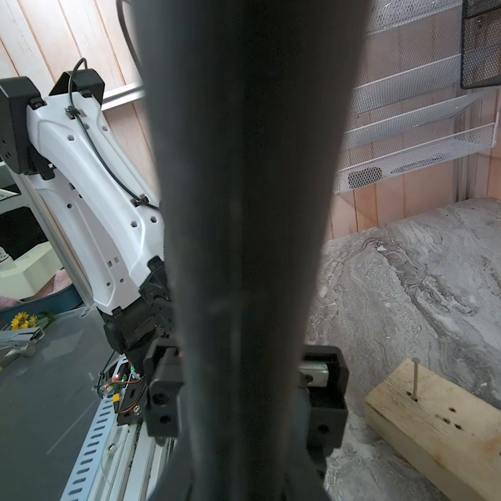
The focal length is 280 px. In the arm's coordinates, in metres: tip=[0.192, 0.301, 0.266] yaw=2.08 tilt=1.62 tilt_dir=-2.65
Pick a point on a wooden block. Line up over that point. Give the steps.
Wooden block: at (462, 433)
Going straight down, the gripper lands: below the image
Offset right in the image ≈ 0.157 m
Offset up in the image ≈ 0.107 m
Image right, in the arm's axes = (cos(yaw), sin(yaw)) = (cos(2.08), sin(2.08)) = (-0.487, 0.873)
Image up, in the arm's axes = (-sin(yaw), cos(yaw)) = (-0.873, -0.487)
Move = offset right × image right + offset up × image up = 0.157 × (-0.487, 0.873) + 0.107 × (-0.873, -0.487) = (-0.170, 0.085) m
Goal = tip + move = (0.192, 0.301) + (-0.170, 0.085) = (0.022, 0.386) m
Length of the move = √((-0.170)² + 0.085²) = 0.190 m
Lined up to begin with (within 0.02 m)? 0.190 ≥ 0.02, so no
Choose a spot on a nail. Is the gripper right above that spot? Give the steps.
Nail: at (415, 378)
Going straight down, the gripper lands: below the image
Offset right in the image ≈ 0.137 m
Offset up in the image ≈ 0.147 m
Image right, in the arm's axes = (cos(yaw), sin(yaw)) = (cos(2.08), sin(2.08)) = (-0.487, 0.873)
Image up, in the arm's axes = (-sin(yaw), cos(yaw)) = (-0.873, -0.487)
Move = offset right × image right + offset up × image up = 0.137 × (-0.487, 0.873) + 0.147 × (-0.873, -0.487) = (-0.195, 0.048) m
Goal = tip + move = (0.192, 0.301) + (-0.195, 0.048) = (-0.003, 0.349) m
Length of the move = √((-0.195)² + 0.048²) = 0.201 m
Lined up (within 0.02 m)? 0.201 ≥ 0.02, so no
